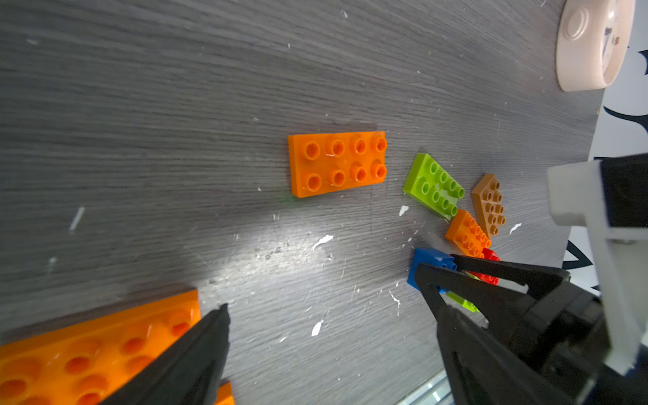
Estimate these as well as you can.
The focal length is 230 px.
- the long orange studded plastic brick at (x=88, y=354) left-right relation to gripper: Left.
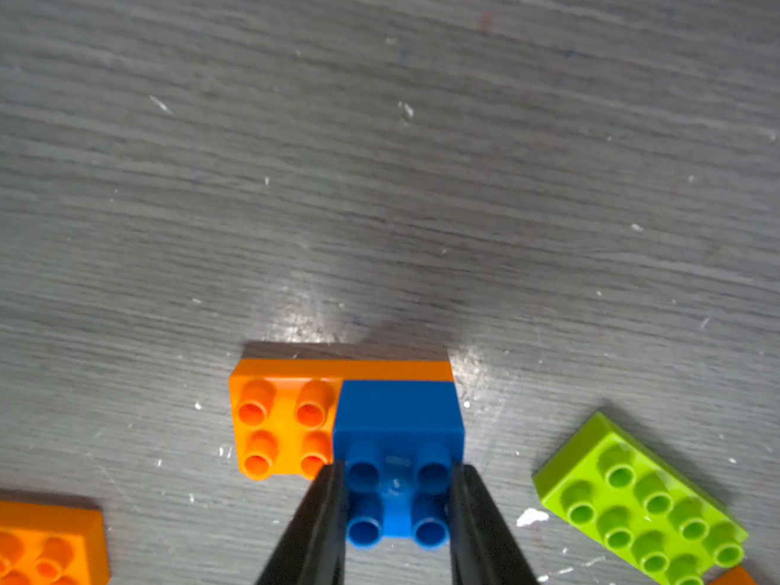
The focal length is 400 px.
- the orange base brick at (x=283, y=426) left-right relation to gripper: Left.
